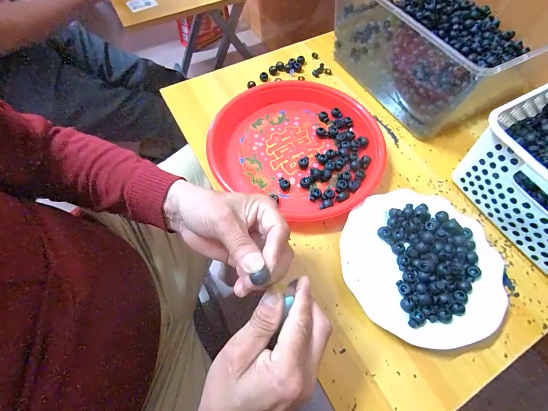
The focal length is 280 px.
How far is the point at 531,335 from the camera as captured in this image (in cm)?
31.0

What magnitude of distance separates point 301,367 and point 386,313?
15.0 cm

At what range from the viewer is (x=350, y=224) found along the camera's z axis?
347mm

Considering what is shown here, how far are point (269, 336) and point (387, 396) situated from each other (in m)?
0.161

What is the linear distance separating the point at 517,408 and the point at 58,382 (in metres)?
0.977

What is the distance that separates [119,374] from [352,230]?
32.9cm

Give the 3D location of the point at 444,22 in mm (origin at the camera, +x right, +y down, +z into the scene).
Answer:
(312, -335, 506)

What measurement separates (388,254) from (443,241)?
0.065m

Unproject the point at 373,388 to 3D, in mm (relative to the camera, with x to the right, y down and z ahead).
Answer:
(102, 188, 285)

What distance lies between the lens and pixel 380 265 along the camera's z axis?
0.339 meters

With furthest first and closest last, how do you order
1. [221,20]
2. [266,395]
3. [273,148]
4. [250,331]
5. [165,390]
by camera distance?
[221,20] → [273,148] → [165,390] → [250,331] → [266,395]

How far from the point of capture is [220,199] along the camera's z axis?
0.850 ft

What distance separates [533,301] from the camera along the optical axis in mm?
326

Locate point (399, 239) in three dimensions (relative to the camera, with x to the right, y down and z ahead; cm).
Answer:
(15.8, 4.2, 34.8)

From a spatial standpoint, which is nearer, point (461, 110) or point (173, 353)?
point (173, 353)

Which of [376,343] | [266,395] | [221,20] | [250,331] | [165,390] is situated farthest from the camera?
[221,20]

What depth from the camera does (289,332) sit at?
213mm

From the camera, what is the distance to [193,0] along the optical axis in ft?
2.073

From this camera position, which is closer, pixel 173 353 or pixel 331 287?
pixel 331 287

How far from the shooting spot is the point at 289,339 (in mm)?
208

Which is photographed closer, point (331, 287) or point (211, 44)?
point (331, 287)

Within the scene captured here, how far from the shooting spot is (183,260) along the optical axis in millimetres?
422

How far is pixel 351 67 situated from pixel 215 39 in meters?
1.020
